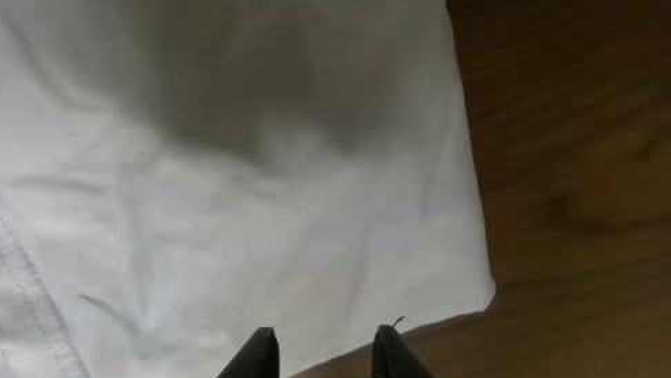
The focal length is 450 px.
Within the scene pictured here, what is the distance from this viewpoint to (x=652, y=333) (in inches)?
10.56

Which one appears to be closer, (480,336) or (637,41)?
(637,41)

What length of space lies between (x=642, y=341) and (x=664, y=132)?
0.424 ft

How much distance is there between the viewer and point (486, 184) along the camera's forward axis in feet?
0.682

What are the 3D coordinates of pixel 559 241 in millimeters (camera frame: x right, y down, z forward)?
(114, 27, 229)

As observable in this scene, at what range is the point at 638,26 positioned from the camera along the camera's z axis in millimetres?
204

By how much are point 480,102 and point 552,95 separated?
3.6 centimetres

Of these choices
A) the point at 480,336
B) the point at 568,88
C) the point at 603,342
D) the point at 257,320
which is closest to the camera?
the point at 257,320

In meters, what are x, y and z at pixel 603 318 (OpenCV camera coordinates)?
(0.153, 0.074, 0.254)

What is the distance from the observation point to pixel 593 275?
0.242 meters

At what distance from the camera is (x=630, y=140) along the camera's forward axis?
222mm

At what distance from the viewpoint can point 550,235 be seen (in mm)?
226

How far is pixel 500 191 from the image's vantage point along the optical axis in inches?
8.30

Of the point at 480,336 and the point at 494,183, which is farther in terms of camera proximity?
the point at 480,336

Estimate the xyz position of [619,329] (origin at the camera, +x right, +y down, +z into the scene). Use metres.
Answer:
(0.166, 0.082, 0.260)

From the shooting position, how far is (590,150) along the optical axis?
0.217 meters

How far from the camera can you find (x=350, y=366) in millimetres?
219

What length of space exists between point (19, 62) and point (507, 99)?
0.597 ft

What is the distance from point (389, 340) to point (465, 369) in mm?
177

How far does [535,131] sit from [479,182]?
0.114 ft

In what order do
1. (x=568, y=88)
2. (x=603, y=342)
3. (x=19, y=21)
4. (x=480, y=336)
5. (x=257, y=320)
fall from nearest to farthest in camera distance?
(x=19, y=21), (x=257, y=320), (x=568, y=88), (x=480, y=336), (x=603, y=342)

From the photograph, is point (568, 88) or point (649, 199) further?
point (649, 199)

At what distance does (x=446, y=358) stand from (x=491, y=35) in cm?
15.9
